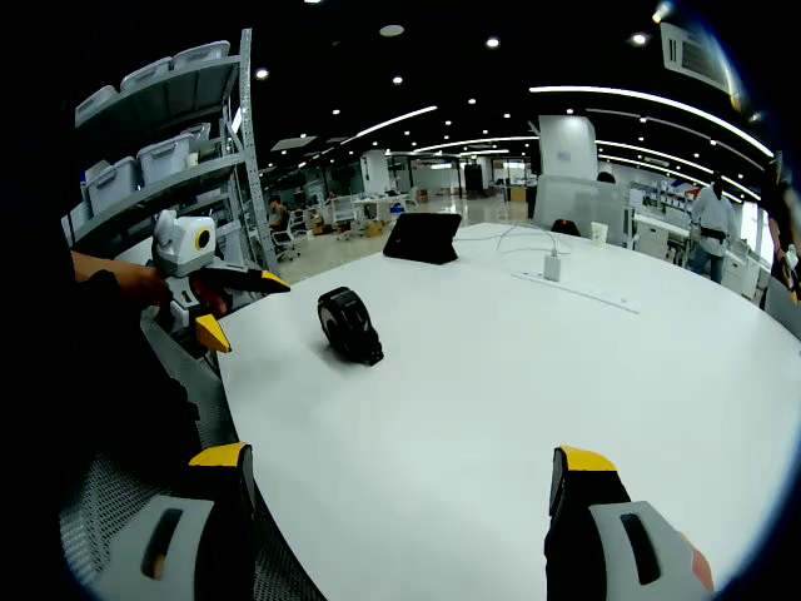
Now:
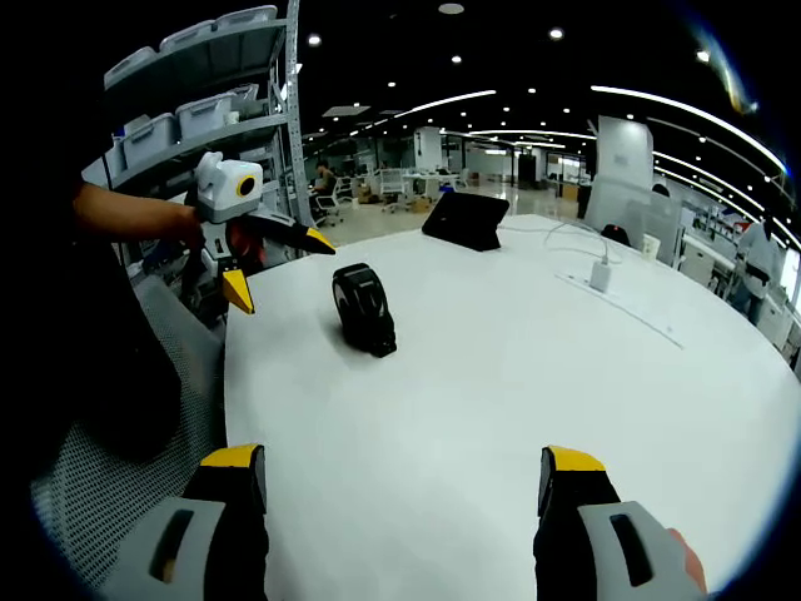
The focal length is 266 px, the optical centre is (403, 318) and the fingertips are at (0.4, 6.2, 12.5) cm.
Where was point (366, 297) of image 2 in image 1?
[352, 315]
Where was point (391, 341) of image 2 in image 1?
[378, 351]
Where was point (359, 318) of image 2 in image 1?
[348, 334]
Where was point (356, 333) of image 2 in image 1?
[347, 347]
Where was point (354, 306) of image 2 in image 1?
[343, 324]
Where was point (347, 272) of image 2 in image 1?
[332, 295]
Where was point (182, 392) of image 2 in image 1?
[197, 423]
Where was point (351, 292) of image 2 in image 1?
[338, 312]
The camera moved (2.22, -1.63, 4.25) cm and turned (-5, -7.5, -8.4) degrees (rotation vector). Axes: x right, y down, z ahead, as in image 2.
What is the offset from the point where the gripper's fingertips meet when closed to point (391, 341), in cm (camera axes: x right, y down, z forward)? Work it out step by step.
In image 1: (378, 351)
Lens distortion: small
Without the rotation = (378, 351) rotated by (5, 7.5, 8.4) degrees = (410, 326)
Parallax in x = 410 - 391 = 19 px
Pixels from centre = 410 - 403 = 7 px
Depth = (focal length × move right - pixels from centre × move ahead) / parallax = (266 × 2.22 - 7 × 4.25) / 19 = (590.52 - 29.75) / 19 = 560.77 / 19 = 29.5 cm
Right of the camera = (x - centre x) × depth / focal length = (391 - 403) × 29.5 / 266 = -1.3 cm
Down from the camera = (y - centre y) × depth / focal length = (341 - 318) × 29.5 / 266 = 2.6 cm
From the fingertips = (right, down, depth) - fingertips = (-1.3, 2.6, 29.5) - (0.4, 6.2, 12.5) = (-1.7, -3.6, 17.0) cm
Between the fingers? no
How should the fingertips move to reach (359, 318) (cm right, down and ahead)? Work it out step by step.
In image 1: (348, 334)
Lens distortion: small
Without the rotation = (348, 334) rotated by (5, 7.5, 8.4) degrees = (383, 305)
Parallax in x = 383 - 359 = 24 px
Pixels from centre = 383 - 403 = -20 px
Depth = (focal length × move right - pixels from centre × move ahead) / parallax = (266 × 2.22 - (-20) × 4.25) / 24 = (590.52 - (-85)) / 24 = 675.52 / 24 = 28.1 cm
Right of the camera = (x - centre x) × depth / focal length = (359 - 403) × 28.1 / 266 = -4.6 cm
Down from the camera = (y - centre y) × depth / focal length = (318 - 318) × 28.1 / 266 = 0.0 cm
From the fingertips = (right, down, depth) - fingertips = (-4.6, 0.0, 28.1) - (0.4, 6.2, 12.5) = (-5.0, -6.2, 15.6) cm
Between the fingers? no
